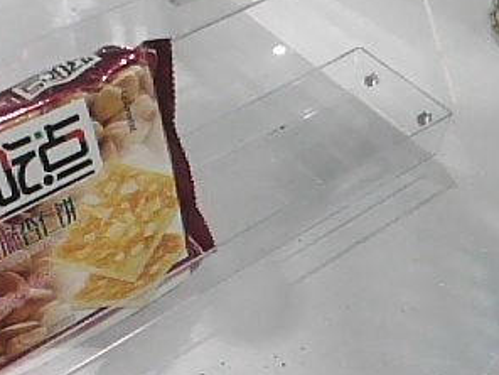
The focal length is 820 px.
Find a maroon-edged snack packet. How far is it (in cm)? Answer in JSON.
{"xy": [39, 208], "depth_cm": 35.0}
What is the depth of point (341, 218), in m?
0.47
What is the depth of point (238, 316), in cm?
42.8
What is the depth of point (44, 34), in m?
0.57
